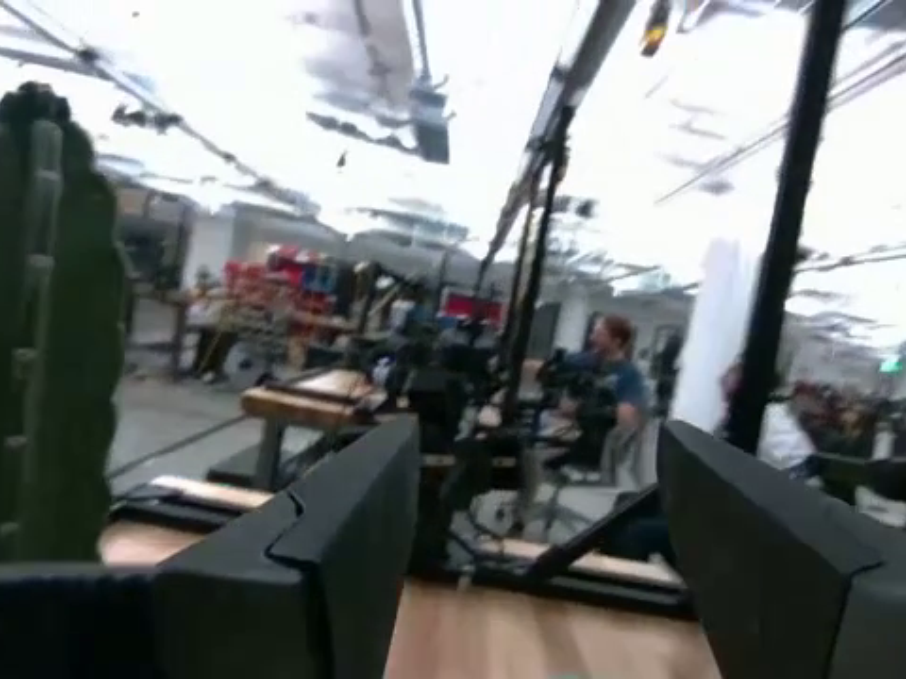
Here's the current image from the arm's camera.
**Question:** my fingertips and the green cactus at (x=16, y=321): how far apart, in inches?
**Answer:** 8.3 in

